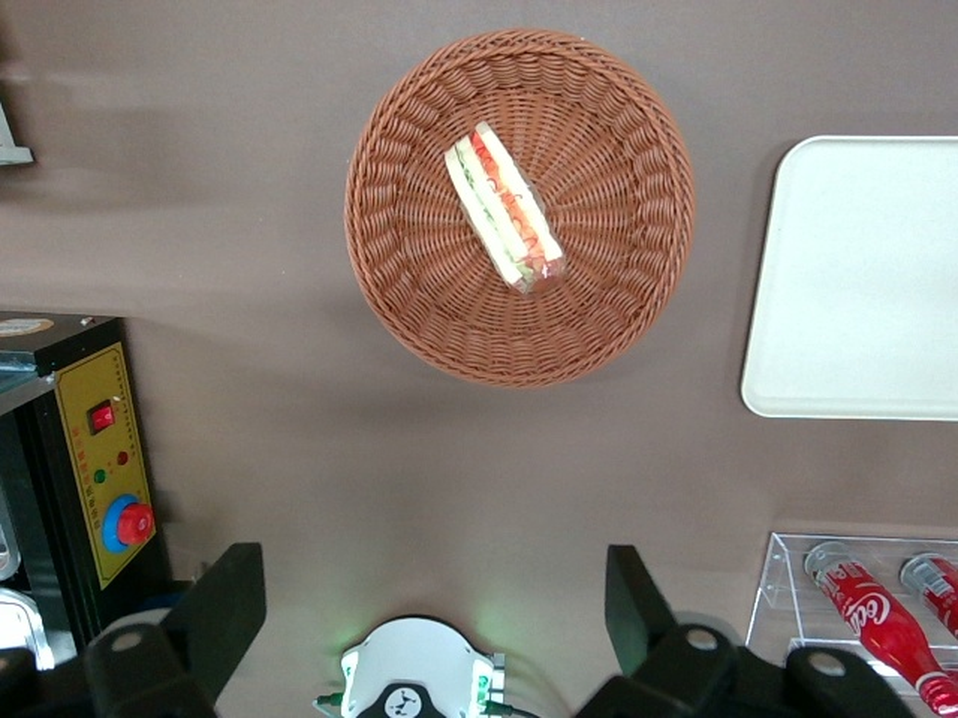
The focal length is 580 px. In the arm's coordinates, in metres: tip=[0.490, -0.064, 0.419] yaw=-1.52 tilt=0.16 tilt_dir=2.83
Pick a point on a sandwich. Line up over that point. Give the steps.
Sandwich: at (505, 208)
Going straight down, the gripper lands at: (491, 287)
Offset right in the image ≈ 0.014 m
Offset up in the image ≈ 0.077 m
Image right, in the arm's axes = (cos(yaw), sin(yaw)) = (cos(-1.52), sin(-1.52)) = (0.051, -0.999)
Image up, in the arm's axes = (-sin(yaw), cos(yaw)) = (0.999, 0.051)
Move = offset right × image right + offset up × image up = 0.014 × (0.051, -0.999) + 0.077 × (0.999, 0.051) = (0.078, -0.010) m
Goal = tip + move = (0.490, -0.064) + (0.078, -0.010) = (0.568, -0.074) m
Length of the move = √(0.078² + (-0.010)²) = 0.079 m
Lined up before the move (within 0.02 m)? 0.079 ≥ 0.02, so no
